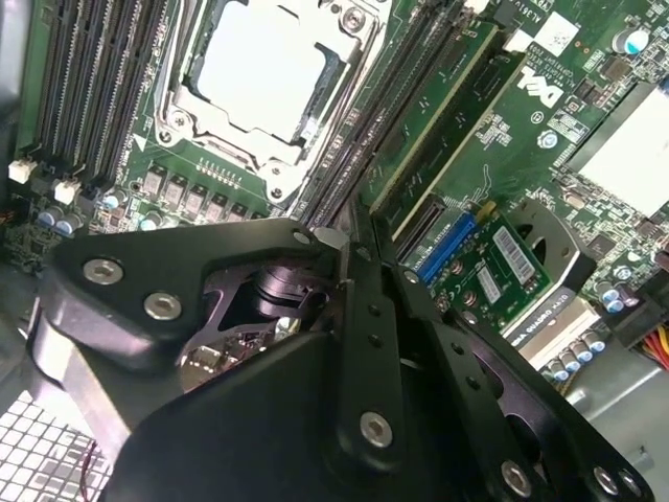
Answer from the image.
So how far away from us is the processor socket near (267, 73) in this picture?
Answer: 16.5 centimetres
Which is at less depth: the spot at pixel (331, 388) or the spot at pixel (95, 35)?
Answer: The spot at pixel (331, 388)
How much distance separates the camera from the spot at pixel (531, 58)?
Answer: 16.4 centimetres
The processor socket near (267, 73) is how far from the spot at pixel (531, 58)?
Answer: 10.6 centimetres
